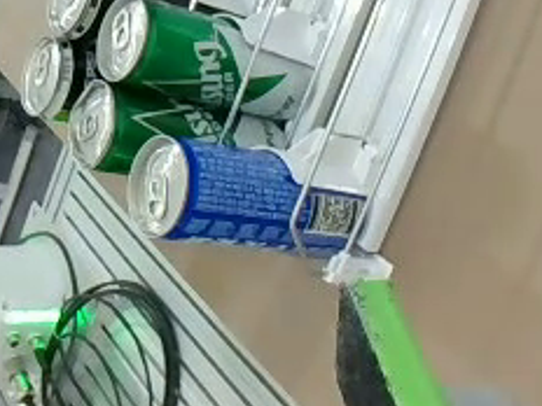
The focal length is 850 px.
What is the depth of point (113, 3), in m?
0.519
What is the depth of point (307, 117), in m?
0.533
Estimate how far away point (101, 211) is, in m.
1.016
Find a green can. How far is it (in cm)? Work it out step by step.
Position in the image: (178, 52)
Opposite edges: (190, 101), (216, 16)
Size in the image = √((216 - 190)² + (101 - 16)²) = 89 px
Real size ≈ 5.2 cm
Distance = focal length × real size / size in the image = 850 × 5.2 / 89 = 49.7 cm
